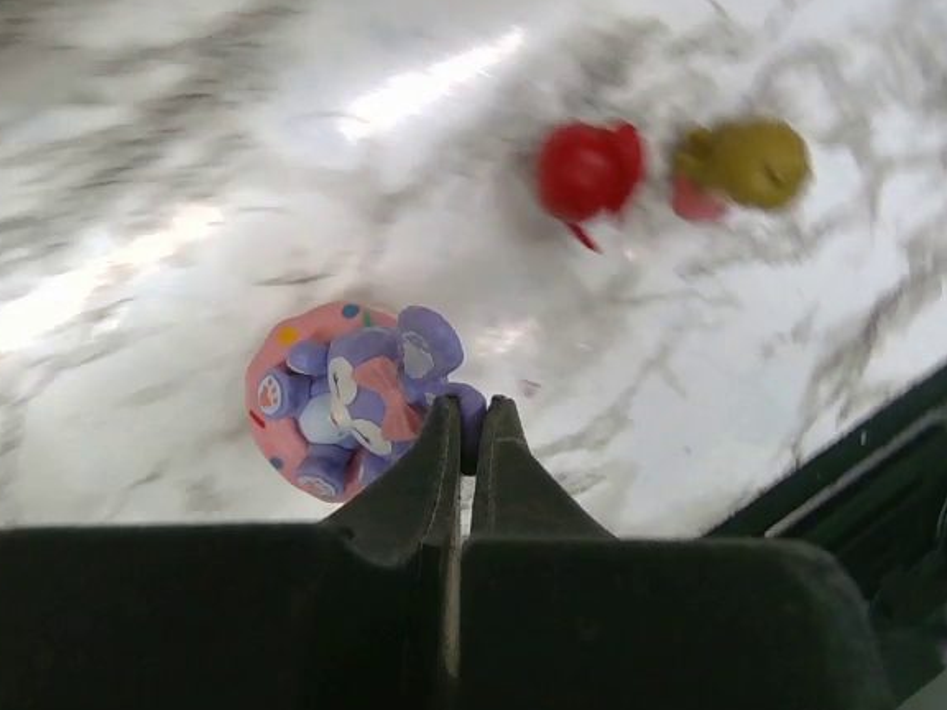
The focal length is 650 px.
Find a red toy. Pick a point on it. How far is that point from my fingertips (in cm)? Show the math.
Where the fingertips would meet: at (478, 416), depth ≈ 14.9 cm
Red toy: at (591, 166), depth ≈ 20.5 cm
Ahead = object depth - fingertip depth = 20.5 - 14.9 = 5.6 cm
Right of the fingertips ≈ 3.3 cm
Down from the fingertips ≈ -7.2 cm
Straight-line distance = √(ahead² + right² + down²) = √(5.6² + 3.3² + (-7.2)²) = 9.7 cm
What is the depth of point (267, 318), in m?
0.23
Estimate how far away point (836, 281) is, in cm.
29.6
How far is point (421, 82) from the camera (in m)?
0.23
